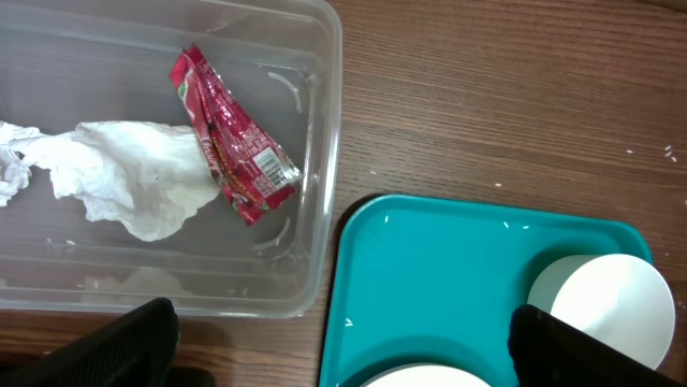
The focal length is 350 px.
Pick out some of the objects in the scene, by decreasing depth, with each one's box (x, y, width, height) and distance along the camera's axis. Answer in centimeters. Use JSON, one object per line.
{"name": "white cup", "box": [528, 254, 147, 116], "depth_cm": 32.6}
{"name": "teal tray", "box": [319, 195, 332, 192], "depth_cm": 31.7}
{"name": "red snack wrapper", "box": [170, 44, 132, 181], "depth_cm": 27.9}
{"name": "clear plastic container", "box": [0, 0, 341, 317], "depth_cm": 27.1}
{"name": "crumpled white tissue", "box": [0, 121, 219, 121], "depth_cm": 26.1}

